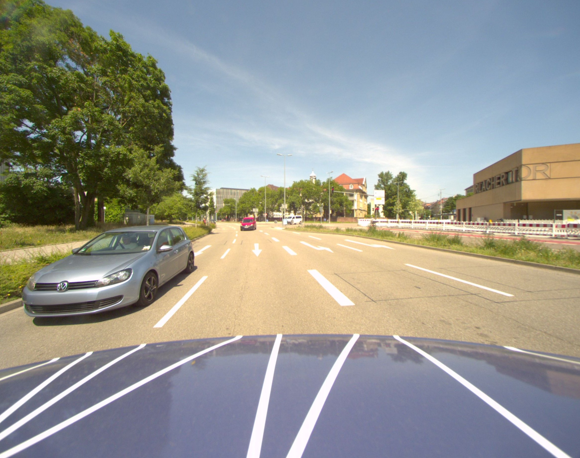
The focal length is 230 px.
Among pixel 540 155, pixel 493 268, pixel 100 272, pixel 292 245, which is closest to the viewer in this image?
pixel 100 272

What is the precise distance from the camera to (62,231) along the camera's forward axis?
58.2ft

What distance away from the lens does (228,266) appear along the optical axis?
8.20m

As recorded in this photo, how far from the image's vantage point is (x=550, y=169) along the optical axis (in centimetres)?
2087

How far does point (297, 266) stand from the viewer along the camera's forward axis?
8106mm

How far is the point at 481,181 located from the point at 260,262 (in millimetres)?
34979

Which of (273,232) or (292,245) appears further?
(273,232)

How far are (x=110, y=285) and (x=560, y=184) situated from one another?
3168 cm

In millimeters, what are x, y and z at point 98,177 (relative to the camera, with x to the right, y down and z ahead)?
(-14890, -3982, 16693)

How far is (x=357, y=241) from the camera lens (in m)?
15.5

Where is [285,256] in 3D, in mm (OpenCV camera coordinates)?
(-278, 1221, 10147)

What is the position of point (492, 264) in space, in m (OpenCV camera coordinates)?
(6.50, 1.13, 7.73)

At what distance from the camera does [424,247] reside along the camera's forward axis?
1100cm

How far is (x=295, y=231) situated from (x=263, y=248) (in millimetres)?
13187

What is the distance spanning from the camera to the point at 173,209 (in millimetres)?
52702

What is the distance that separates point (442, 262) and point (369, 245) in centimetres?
494

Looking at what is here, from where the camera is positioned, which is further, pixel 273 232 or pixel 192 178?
pixel 273 232

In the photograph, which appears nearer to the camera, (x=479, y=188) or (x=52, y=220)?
(x=52, y=220)

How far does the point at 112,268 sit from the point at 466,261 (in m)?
10.4

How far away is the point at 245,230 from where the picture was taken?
3174cm

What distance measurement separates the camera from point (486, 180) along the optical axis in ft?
97.5

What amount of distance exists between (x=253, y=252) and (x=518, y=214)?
28.8 metres

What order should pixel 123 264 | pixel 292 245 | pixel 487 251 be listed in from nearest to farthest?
pixel 123 264
pixel 487 251
pixel 292 245
